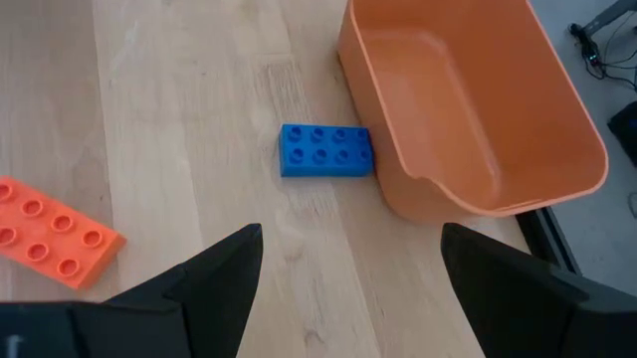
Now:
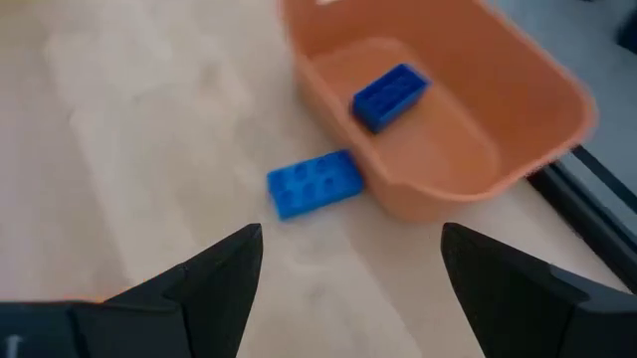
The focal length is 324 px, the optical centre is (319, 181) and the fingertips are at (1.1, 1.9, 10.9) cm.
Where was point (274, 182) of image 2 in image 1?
[287, 136]
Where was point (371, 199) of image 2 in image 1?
[375, 185]
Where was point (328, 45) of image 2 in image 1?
[380, 22]
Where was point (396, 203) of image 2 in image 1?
[401, 196]
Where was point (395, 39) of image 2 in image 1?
[442, 40]
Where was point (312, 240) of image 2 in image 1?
[307, 206]
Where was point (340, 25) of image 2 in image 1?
[401, 6]
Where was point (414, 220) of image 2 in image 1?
[409, 217]
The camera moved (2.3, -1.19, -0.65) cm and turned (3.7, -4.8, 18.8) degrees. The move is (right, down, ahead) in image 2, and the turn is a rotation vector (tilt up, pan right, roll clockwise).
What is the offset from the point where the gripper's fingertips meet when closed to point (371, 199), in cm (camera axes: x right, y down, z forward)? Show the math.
In image 1: (375, 185)
Lens distortion: small
Corrected for the turn = (375, 185) rotated by (-3.7, 4.8, -18.8) degrees = (405, 183)
Disparity in x = 405 − 371 = 34 px
Pixels from centre = 405 − 319 = 86 px
Depth = (focal length × move right − pixels from centre × move ahead) / disparity = (324 × 2.3 − 86 × (-0.65)) / 34 = (745.2 − (-55.9)) / 34 = 801.1 / 34 = 23.6 cm
Right of the camera = (x − centre x) × depth / focal length = (371 − 319) × 23.6 / 324 = 3.8 cm
Down from the camera = (y − centre y) × depth / focal length = (199 − 181) × 23.6 / 324 = 1.3 cm
From the fingertips = (right, down, depth) − fingertips = (3.8, 1.3, 23.6) − (1.1, 1.9, 10.9) = (2.7, -0.6, 12.7) cm
Between the fingers? no
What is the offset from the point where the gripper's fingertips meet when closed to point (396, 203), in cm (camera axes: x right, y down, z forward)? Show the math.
In image 1: (401, 196)
Lens distortion: small
Corrected for the turn = (401, 196) rotated by (-3.7, 4.8, -18.8) degrees = (434, 185)
Disparity in x = 434 − 396 = 38 px
Pixels from centre = 434 − 319 = 115 px
Depth = (focal length × move right − pixels from centre × move ahead) / disparity = (324 × 2.3 − 115 × (-0.65)) / 38 = (745.2 − (-74.75)) / 38 = 819.95 / 38 = 21.6 cm
Right of the camera = (x − centre x) × depth / focal length = (396 − 319) × 21.6 / 324 = 5.1 cm
Down from the camera = (y − centre y) × depth / focal length = (203 − 181) × 21.6 / 324 = 1.5 cm
From the fingertips = (right, down, depth) − fingertips = (5.1, 1.5, 21.6) − (1.1, 1.9, 10.9) = (4.0, -0.4, 10.7) cm
Between the fingers? no
